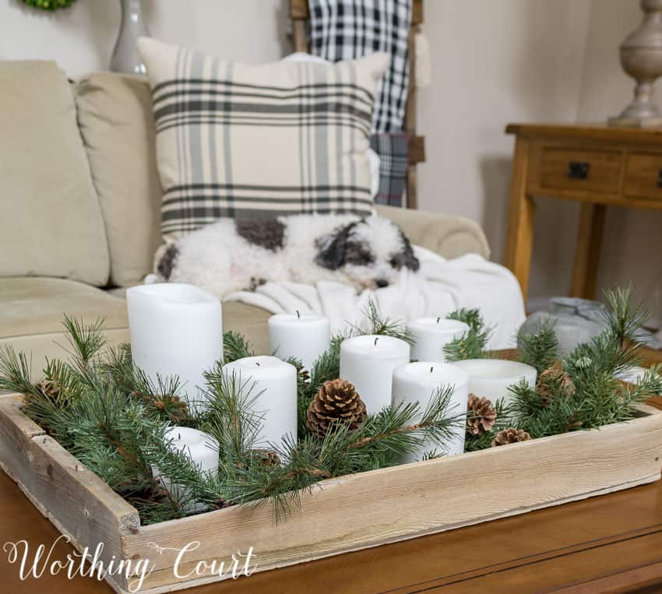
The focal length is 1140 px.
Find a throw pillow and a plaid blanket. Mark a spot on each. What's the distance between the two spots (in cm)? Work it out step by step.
Throw pillow: at (259, 135), depth: about 239.0 cm
Plaid blanket: at (391, 166), depth: about 308.4 cm
Offset across the image: about 31.3 cm
Depth offset = 308.4 - 239.0 = 69.4 cm
Straight-line distance = sqrt(offset across the image^2 + depth offset^2) = sqrt(31.3^2 + 69.4^2) = 76.1 cm
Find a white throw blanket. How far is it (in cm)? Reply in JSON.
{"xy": [409, 295], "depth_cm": 222.4}
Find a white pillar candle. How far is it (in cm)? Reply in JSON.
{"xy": [174, 332], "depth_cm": 136.0}
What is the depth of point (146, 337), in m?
1.367
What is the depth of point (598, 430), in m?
1.414
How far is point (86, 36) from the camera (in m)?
2.784
